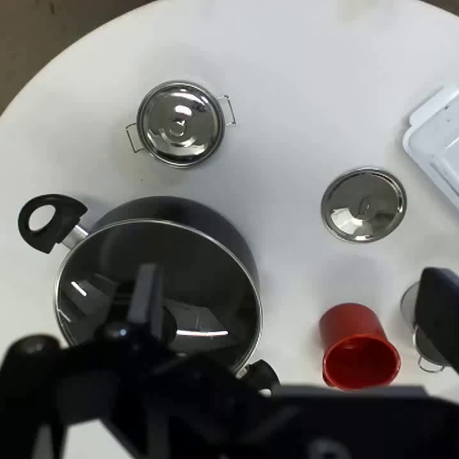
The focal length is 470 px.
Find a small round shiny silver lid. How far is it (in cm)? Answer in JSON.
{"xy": [365, 196], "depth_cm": 55.8}
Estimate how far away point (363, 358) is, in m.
0.607
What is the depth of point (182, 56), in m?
0.539
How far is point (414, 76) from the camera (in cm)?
50.5
